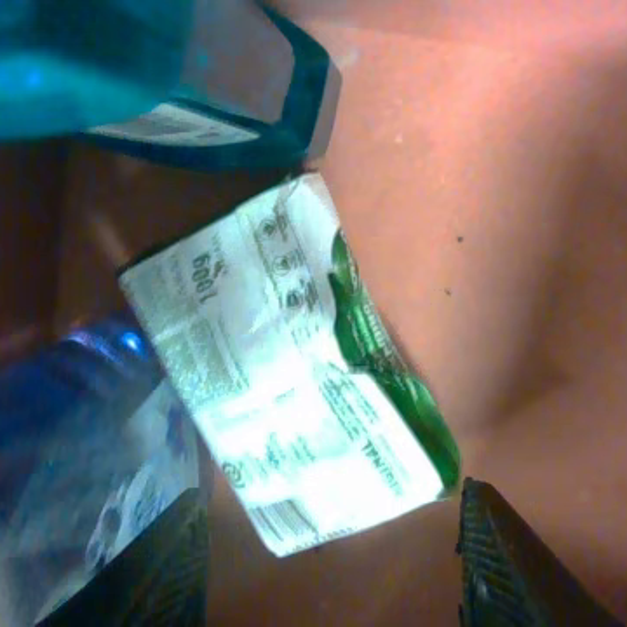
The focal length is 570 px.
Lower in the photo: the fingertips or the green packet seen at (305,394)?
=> In the photo, the fingertips appear lower than the green packet seen at (305,394).
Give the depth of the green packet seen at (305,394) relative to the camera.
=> The green packet seen at (305,394) sits about 132 millimeters away.
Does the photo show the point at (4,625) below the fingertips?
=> Yes.
